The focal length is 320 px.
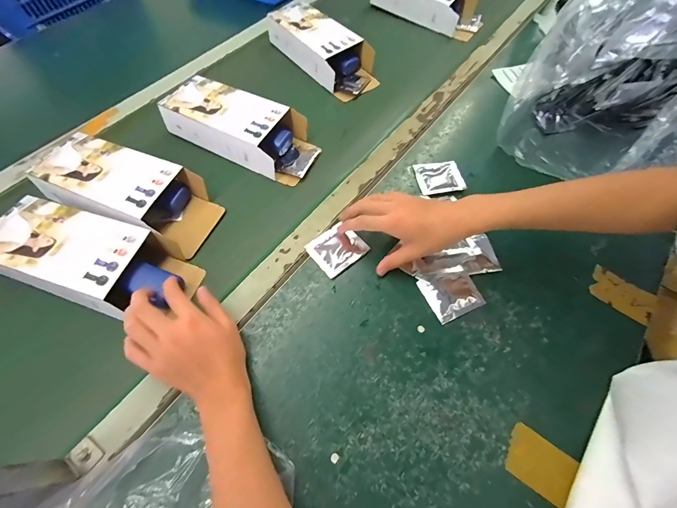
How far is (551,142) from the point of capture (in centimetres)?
54.8

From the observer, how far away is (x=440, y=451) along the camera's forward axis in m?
0.332

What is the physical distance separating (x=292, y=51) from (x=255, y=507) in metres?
0.716

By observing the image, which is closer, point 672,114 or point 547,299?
point 547,299

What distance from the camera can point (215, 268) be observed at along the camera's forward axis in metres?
0.655

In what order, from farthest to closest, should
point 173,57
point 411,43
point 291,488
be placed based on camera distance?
point 173,57 > point 411,43 > point 291,488

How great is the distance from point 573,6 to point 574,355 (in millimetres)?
522

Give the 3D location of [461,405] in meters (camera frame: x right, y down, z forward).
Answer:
(0.136, 0.169, 0.351)

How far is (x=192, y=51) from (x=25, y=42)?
2.053ft

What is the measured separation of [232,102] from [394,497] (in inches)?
22.60

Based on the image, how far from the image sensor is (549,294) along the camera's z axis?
41.9 cm

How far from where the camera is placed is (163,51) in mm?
1498

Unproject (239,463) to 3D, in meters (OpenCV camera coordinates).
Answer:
(-0.091, 0.192, 0.289)

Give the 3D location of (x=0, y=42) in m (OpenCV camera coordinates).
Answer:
(-1.360, -0.851, 1.269)

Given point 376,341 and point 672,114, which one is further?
point 672,114

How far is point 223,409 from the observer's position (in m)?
0.311

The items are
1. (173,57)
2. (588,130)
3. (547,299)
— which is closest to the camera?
(547,299)

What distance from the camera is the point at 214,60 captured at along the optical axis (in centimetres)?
66.6

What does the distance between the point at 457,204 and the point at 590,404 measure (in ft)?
0.877

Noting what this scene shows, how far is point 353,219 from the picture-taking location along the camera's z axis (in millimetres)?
421

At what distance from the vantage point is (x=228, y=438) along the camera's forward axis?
0.980 ft

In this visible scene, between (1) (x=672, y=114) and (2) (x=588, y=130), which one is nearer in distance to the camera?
(1) (x=672, y=114)

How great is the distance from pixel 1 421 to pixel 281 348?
0.289 meters
